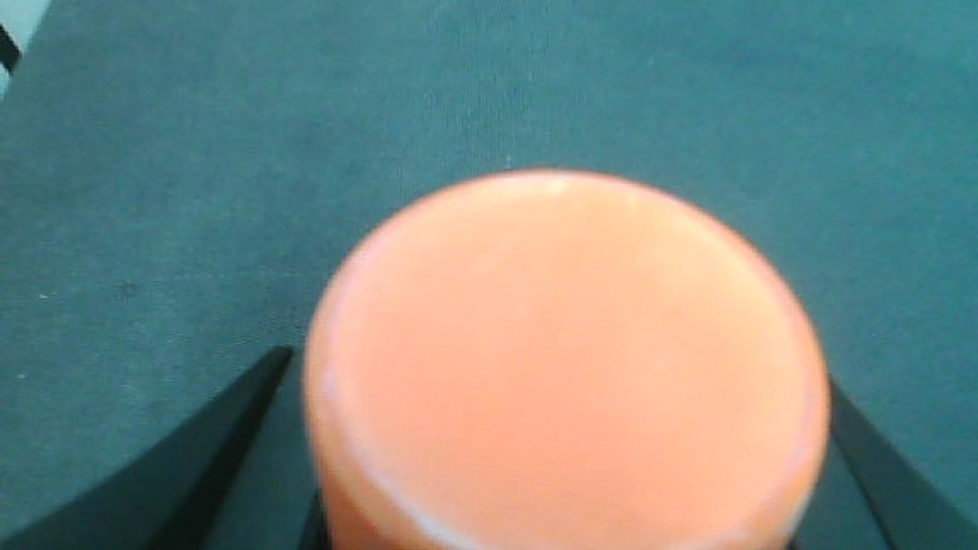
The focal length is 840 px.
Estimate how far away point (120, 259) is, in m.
0.452
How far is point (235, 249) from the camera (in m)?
0.450
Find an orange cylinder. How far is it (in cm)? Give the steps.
Location: (566, 387)
Edges: (305, 387), (827, 387)
Apparent size = 827 - 305 = 522 px
Actual size ≈ 4.6 cm
Depth = focal length × actual size / apparent size = 840 × 4.6 / 522 = 7.4 cm
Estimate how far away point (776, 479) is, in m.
0.068
